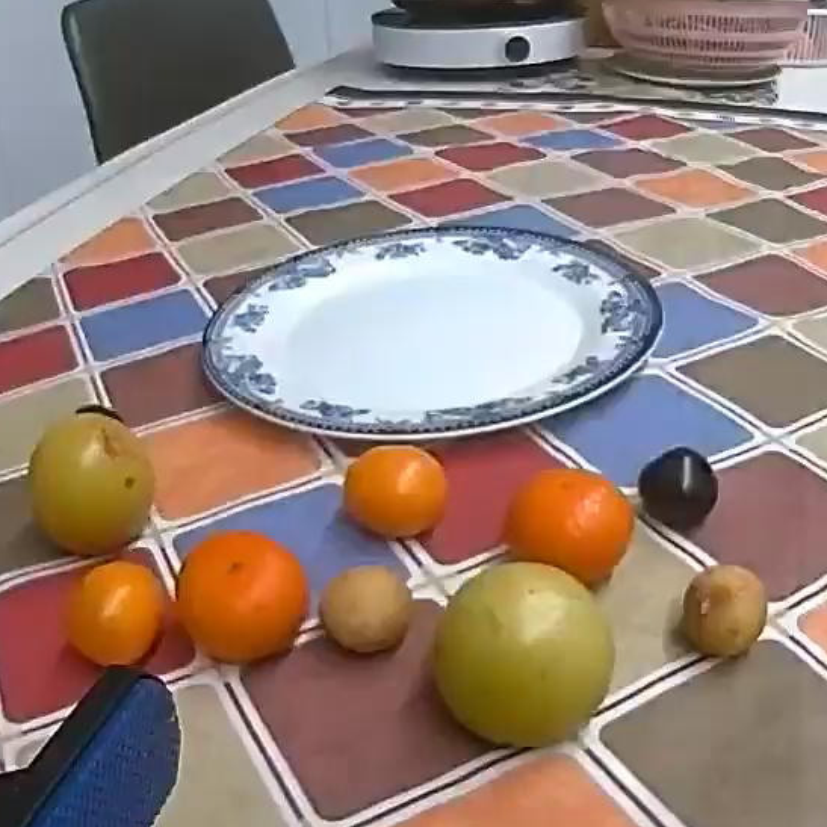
**Is the large green fruit at pixel (520, 649) too broad to fit between fingers with a 7 cm opening?**
No.

**Toward which side of the frame must the large green fruit at pixel (520, 649) be moved to get to the dark fruit at pixel (679, 486)? Say left or right.**
right

**With respect to the picture, does the dark fruit at pixel (679, 486) head down or up to reach the large green fruit at pixel (520, 649)?**
down

